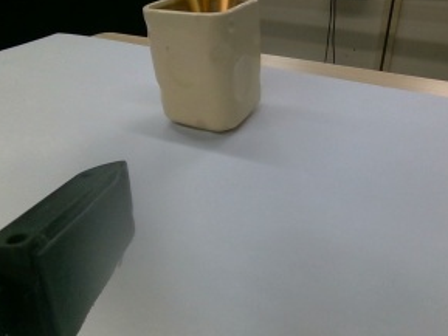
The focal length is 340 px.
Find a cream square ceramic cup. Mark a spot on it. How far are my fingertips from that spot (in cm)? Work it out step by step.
Where the fingertips would meet: at (291, 175), depth ≈ 11.2 cm
Cream square ceramic cup: at (203, 44), depth ≈ 26.2 cm
Forward = object depth - fingertip depth = 26.2 - 11.2 = 15.0 cm
Right of the fingertips ≈ -5.6 cm
Down from the fingertips ≈ -9.1 cm
Distance = √(forward² + right² + down²) = √(15.0² + (-5.6)² + (-9.1)²) = 18.4 cm
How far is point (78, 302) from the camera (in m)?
0.066
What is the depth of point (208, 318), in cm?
17.1
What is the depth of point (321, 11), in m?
1.438
